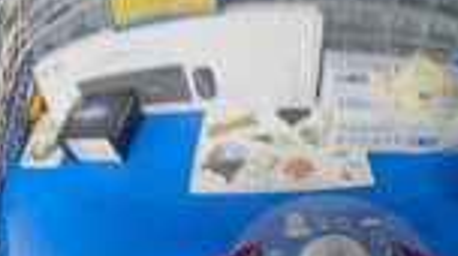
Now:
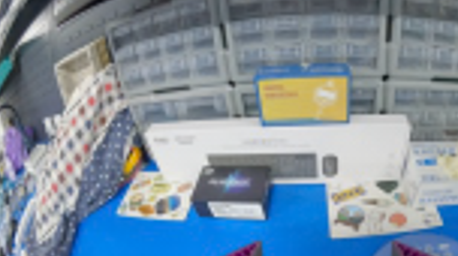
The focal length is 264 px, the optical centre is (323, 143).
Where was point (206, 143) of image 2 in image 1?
[73, 67]
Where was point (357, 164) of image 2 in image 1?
[244, 79]
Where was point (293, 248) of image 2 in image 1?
[143, 204]
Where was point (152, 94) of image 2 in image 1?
[45, 25]
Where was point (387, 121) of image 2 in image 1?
[282, 11]
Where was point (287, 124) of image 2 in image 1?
[141, 26]
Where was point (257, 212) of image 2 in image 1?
[109, 150]
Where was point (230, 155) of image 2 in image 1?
[94, 78]
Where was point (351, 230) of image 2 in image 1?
[222, 181]
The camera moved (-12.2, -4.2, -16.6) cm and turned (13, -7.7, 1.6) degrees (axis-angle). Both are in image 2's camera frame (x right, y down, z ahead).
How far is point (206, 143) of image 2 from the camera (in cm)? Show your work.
In image 1: (73, 67)
Lens distortion: too large to triangulate
Estimated depth ≈ 47.2 cm
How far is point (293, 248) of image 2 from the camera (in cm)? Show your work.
In image 1: (143, 204)
Lens distortion: too large to triangulate
Estimated depth ≈ 41.3 cm
